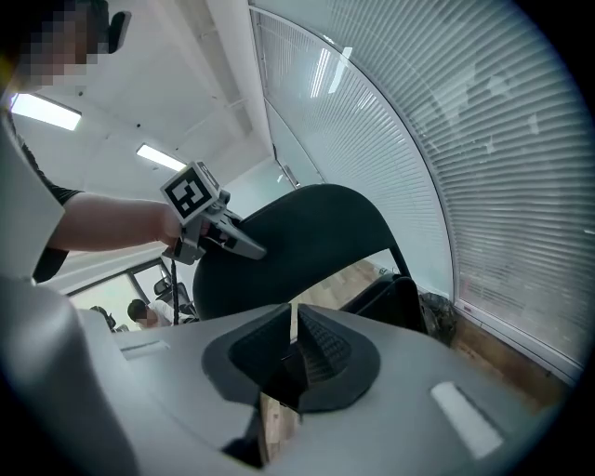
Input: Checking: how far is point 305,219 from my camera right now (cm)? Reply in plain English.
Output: Point 305,219 appears at a camera distance of 26.1cm.
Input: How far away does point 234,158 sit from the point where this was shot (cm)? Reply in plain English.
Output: Point 234,158 appears at a camera distance of 308.2cm.
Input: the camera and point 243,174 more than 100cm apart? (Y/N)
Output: Y
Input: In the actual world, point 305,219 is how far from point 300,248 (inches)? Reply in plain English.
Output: The real-world distance between point 305,219 and point 300,248 is approximately 2.1in.
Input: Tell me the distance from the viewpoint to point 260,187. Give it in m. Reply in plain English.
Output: Looking through the camera, point 260,187 is about 3.241m away.
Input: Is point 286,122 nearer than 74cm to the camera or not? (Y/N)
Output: N
